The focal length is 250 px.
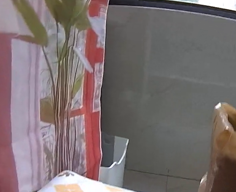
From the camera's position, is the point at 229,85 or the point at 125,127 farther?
the point at 125,127

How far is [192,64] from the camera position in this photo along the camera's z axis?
1.343m

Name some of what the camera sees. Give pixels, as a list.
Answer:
- white bin [115,158]

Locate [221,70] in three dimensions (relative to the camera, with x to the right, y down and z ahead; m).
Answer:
(0.559, -0.153, 1.312)

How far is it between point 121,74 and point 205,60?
1.563 ft

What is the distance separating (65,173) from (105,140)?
2.031 ft

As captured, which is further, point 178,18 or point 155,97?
point 155,97

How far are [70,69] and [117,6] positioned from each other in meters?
0.910

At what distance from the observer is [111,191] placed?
498mm

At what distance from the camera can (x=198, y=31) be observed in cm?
130.2

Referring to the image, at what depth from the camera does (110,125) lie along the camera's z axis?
152.8cm

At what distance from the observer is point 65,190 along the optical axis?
0.489 metres

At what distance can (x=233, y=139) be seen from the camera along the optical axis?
0.205m

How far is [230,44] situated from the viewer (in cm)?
127.2

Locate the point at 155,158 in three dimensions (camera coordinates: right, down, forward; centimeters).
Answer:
(22.7, 38.3, 150.9)

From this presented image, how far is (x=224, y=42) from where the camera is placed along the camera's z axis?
127.8cm

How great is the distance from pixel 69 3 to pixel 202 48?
0.956 m
